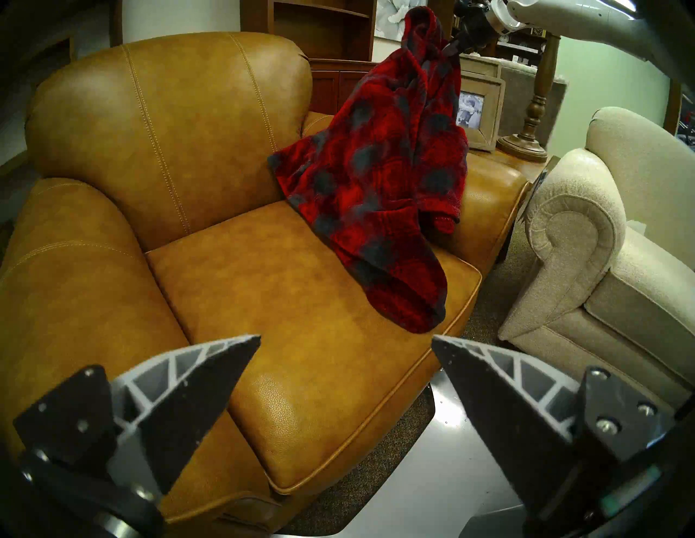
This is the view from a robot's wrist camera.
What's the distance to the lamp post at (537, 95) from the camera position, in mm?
About 792 mm
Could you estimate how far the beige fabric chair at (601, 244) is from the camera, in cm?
About 50.0 cm
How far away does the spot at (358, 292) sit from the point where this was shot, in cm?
About 44.2 cm
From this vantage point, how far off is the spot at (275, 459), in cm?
About 27.3 cm
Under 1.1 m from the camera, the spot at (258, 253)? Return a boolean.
True
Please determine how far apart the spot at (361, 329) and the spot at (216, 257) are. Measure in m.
About 0.297 m
